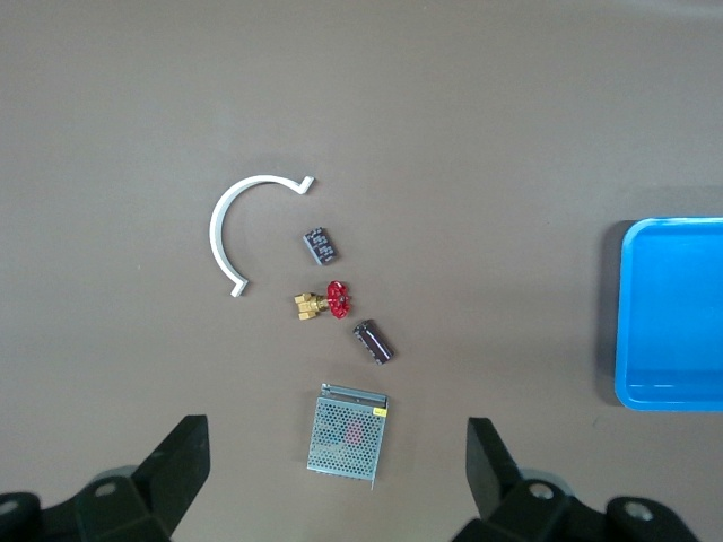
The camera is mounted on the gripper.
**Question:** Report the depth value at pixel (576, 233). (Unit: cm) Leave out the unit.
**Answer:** 60.6

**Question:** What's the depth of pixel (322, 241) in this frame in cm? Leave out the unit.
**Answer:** 59.9

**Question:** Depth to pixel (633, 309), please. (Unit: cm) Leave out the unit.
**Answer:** 61.0

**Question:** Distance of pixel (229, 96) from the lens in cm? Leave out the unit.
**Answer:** 60.9

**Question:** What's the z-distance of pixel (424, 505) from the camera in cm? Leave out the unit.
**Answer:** 66.0

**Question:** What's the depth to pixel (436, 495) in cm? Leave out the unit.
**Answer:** 65.7

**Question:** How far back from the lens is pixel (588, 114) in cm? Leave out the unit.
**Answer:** 58.9

